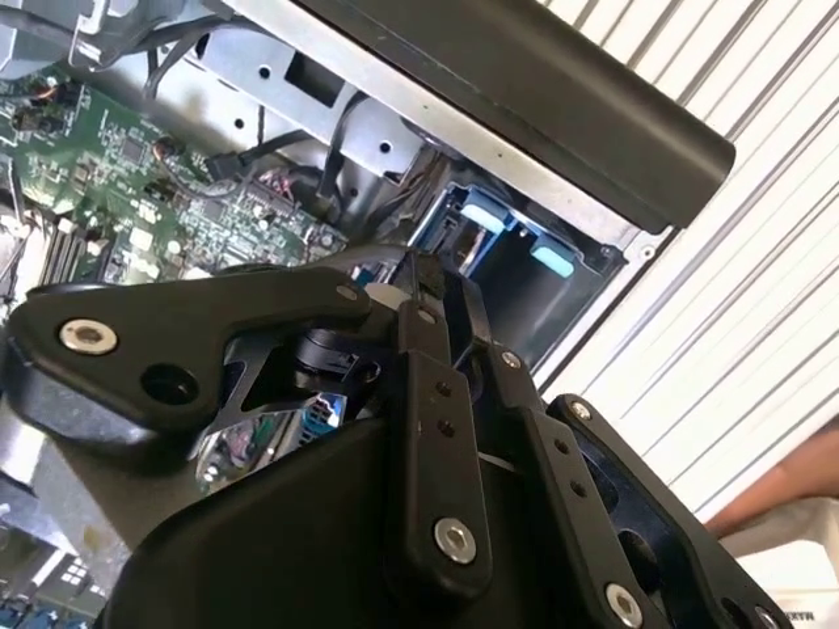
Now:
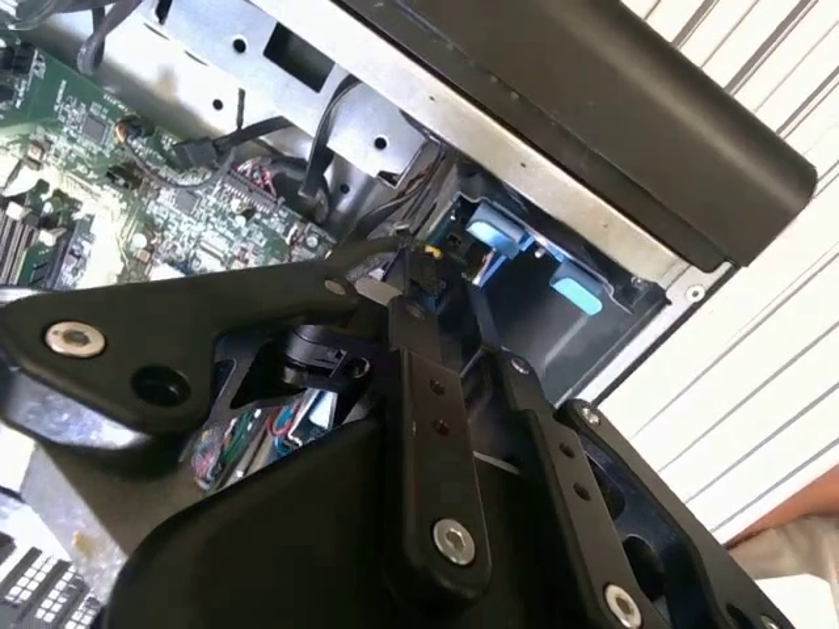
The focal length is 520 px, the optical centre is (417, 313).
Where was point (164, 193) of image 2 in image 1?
[194, 204]
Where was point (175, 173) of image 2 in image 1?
[203, 186]
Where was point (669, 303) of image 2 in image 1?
[627, 262]
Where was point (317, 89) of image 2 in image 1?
[330, 105]
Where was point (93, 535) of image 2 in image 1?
on the gripper
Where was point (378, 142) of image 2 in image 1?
[383, 146]
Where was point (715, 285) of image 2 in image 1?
[662, 244]
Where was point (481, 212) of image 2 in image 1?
[471, 197]
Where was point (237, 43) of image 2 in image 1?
[263, 71]
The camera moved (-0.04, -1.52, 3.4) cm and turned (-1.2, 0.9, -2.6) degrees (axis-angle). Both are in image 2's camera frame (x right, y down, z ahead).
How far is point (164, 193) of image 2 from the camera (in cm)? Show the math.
Same point in image 1: (194, 204)
Lens distortion: small
Corrected for the turn = (194, 204) rotated by (1.2, -0.9, 2.6) degrees = (189, 181)
Parallax in x = 189 − 164 = 25 px
Pixels from centre = 189 − 417 = -228 px
Depth = (focal length × move right − pixels from centre × move ahead) ÷ parallax = (520 × (-0.04) − (-228) × 3.4) ÷ 25 = (-20.8 − (-775.2)) ÷ 25 = 754.4 ÷ 25 = 30.2 cm
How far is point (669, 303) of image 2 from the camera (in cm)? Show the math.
Same point in image 1: (627, 262)
Lens distortion: small
Corrected for the turn = (627, 262) rotated by (1.2, -0.9, 2.6) degrees = (620, 261)
Parallax in x = 620 − 669 = -49 px
Pixels from centre = 620 − 417 = 203 px
Depth = (focal length × move right − pixels from centre × move ahead) ÷ parallax = (520 × (-0.04) − 203 × 3.4) ÷ (-49) = (-20.8 − 690.2) ÷ (-49) = -711 ÷ (-49) = 14.5 cm
